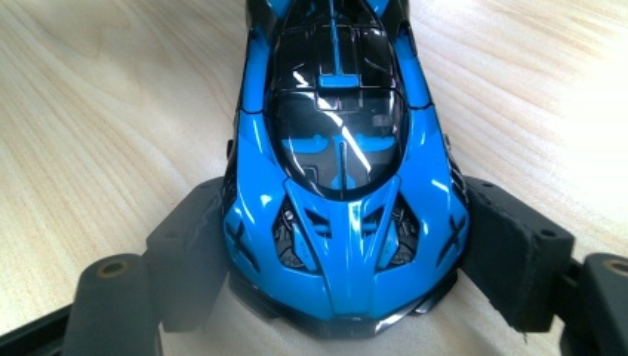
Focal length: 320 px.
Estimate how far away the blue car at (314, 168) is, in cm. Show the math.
Actual size ≈ 5.9 cm
Opposite edges: (227, 168), (456, 168)
Apparent size = 456 − 227 = 229 px
Distance from the camera = focal length × actual size / apparent size = 320 × 5.9 / 229 = 8.2 cm
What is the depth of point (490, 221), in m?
0.074
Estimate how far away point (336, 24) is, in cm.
9.2
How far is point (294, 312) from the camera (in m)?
0.073
